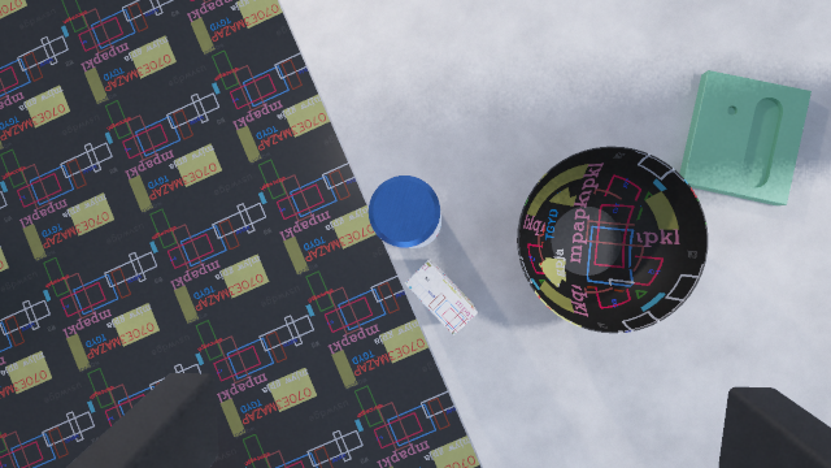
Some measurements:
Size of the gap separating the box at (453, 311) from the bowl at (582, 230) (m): 0.048
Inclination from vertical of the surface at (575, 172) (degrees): 29
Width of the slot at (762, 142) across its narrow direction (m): 0.025
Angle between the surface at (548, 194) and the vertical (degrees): 33
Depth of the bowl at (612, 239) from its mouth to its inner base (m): 0.075
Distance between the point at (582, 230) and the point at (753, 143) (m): 0.178
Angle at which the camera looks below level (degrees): 86
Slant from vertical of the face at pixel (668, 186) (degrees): 17
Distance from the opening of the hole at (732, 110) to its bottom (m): 0.004
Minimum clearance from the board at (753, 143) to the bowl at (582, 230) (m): 0.047
